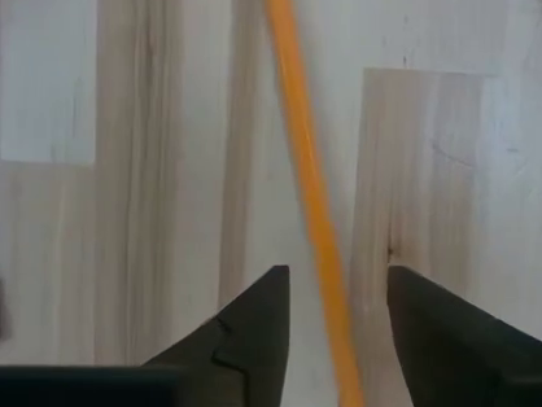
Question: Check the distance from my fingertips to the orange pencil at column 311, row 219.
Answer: 3.2 centimetres

